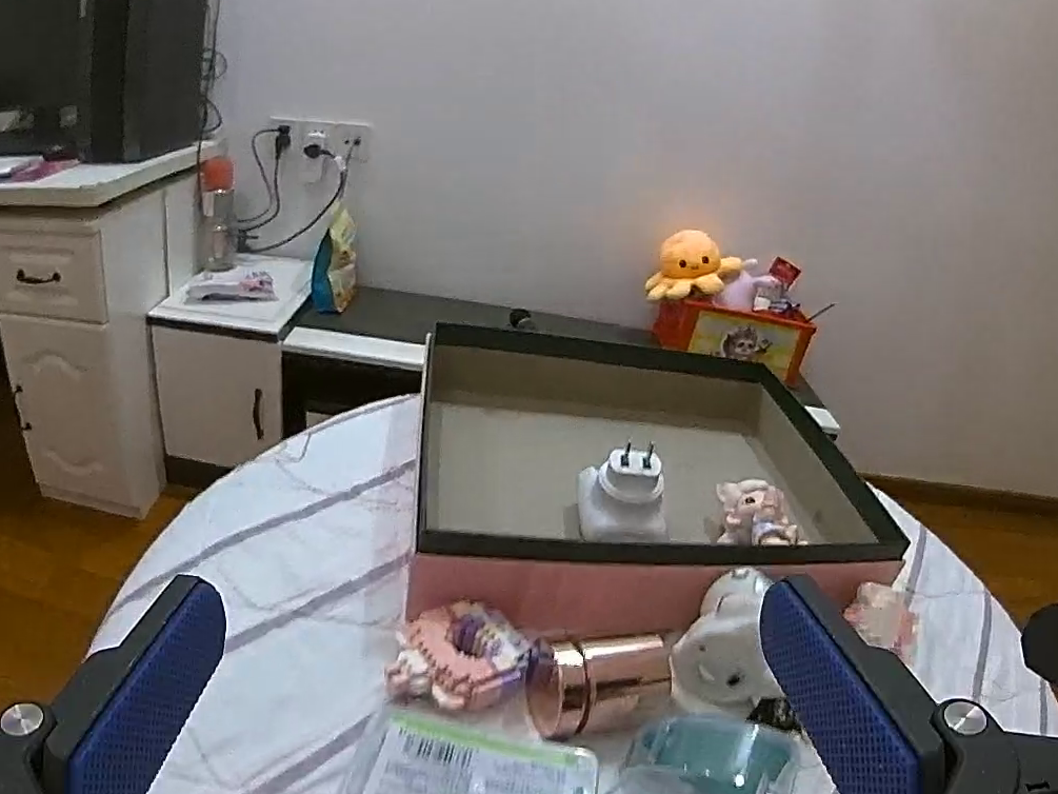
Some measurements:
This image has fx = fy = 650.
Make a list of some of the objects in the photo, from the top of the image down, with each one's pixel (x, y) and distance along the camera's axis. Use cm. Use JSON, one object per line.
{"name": "orange octopus plush", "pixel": [690, 260], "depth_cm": 131.5}
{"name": "pink open box", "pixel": [511, 420], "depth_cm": 47.8}
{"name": "pink figurine", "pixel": [756, 513], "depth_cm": 35.6}
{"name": "pink figurine", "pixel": [462, 655], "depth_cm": 26.4}
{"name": "white plush toy", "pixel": [719, 665], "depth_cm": 25.0}
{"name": "rose gold cylinder", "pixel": [581, 687], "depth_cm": 24.1}

